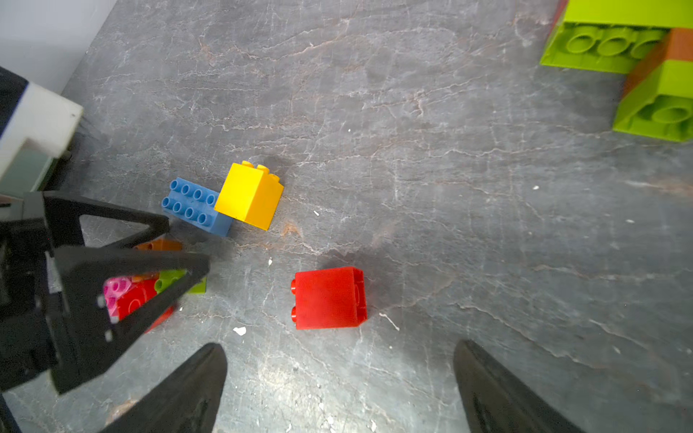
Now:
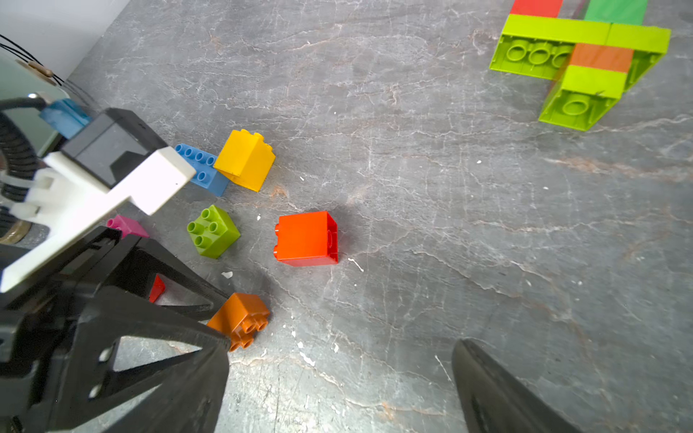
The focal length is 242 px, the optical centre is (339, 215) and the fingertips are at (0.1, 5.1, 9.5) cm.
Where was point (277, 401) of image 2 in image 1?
out of view
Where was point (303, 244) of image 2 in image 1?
[325, 308]
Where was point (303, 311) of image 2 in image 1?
[331, 378]
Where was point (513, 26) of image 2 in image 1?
[579, 11]
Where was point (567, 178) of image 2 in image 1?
[659, 207]
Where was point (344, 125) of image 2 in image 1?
[361, 145]
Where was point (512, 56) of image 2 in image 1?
[574, 47]
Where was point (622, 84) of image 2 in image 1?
out of view
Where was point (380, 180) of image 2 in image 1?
[411, 213]
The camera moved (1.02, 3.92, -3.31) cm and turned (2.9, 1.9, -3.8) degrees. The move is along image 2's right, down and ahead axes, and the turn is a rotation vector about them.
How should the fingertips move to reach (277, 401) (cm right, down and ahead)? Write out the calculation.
In image 1: out of view, so can't triangulate
Depth ~ 17.5 cm
Right of the camera ~ -4.5 cm
Down from the camera ~ 12.6 cm
From the fingertips = (right, down, depth) - fingertips = (-4.5, 12.6, 17.5) - (0.1, 5.1, 9.5) = (-4.6, 7.5, 8.0) cm
If I closed now, would that point be between the fingertips? no
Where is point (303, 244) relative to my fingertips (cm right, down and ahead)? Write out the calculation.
In image 1: (325, 308)
Lens distortion: small
Corrected for the turn = (325, 308) rotated by (-2.9, -1.9, 3.8) degrees = (310, 321)
Parallax in y = 321 - 244 = 77 px
Pixels from centre = 321 - 215 = 106 px
Depth = (focal length * move down - pixels from centre * move ahead) / parallax = (242 * 3.92 - 106 * (-3.31)) / 77 = (948.64 - (-350.86)) / 77 = 1299.5 / 77 = 16.9 cm
Right of the camera = (x - centre x) * depth / focal length = (303 - 339) * 16.9 / 242 = -2.5 cm
Down from the camera = (y - centre y) * depth / focal length = (244 - 215) * 16.9 / 242 = 2.0 cm
From the fingertips = (right, down, depth) - fingertips = (-2.5, 2.0, 16.9) - (0.1, 5.1, 9.5) = (-2.6, -3.1, 7.4) cm
If I closed now, would that point be between the fingertips? no
